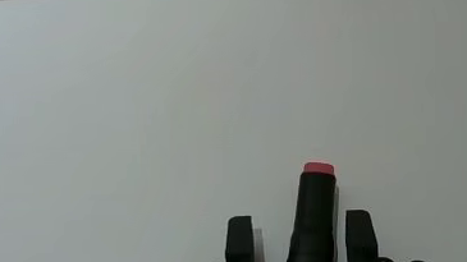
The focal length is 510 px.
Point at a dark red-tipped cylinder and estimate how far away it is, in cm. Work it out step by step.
Pixel: (311, 254)
Endpoints: (289, 249), (334, 251)
Size in pixels = √((334 − 289)² + (251 − 249)²) = 45 px
Actual size ≈ 1.5 cm
Depth = focal length × actual size / size in pixels = 510 × 1.5 / 45 = 17.0 cm
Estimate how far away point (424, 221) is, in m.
0.190
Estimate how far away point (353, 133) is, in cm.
21.7
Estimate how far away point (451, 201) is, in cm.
19.5
